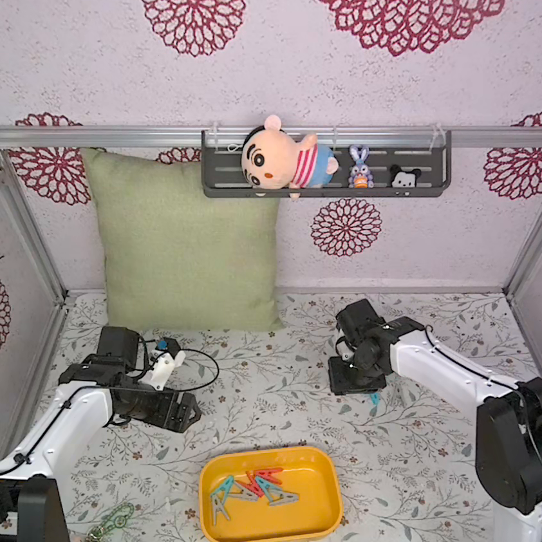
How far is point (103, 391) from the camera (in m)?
0.609
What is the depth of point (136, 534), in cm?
85.6
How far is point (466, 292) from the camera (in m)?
1.262
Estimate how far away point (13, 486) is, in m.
0.465
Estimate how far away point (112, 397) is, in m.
0.631
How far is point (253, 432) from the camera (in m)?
0.988
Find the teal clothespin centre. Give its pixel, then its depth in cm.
(264, 485), 90.1 cm
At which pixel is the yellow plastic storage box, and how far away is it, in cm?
(280, 494), 89.2 cm
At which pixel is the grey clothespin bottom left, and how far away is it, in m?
(217, 505), 0.874 m
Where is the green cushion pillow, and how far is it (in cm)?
(189, 242), 99.7 cm
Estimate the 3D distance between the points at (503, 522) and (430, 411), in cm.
43.6
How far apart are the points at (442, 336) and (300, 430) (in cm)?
43.5
